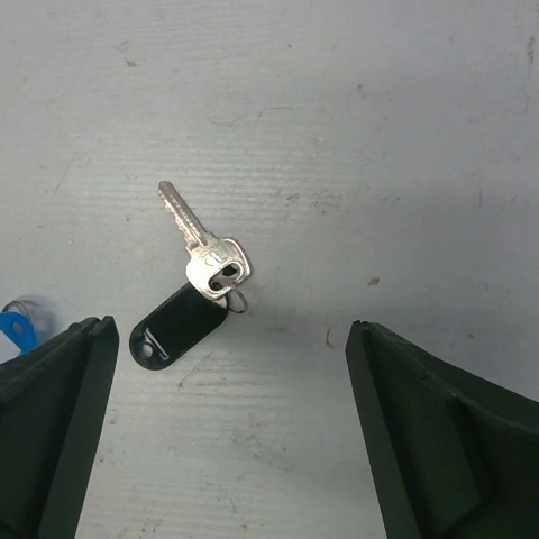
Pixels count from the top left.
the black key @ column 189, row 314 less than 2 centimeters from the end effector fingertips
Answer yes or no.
no

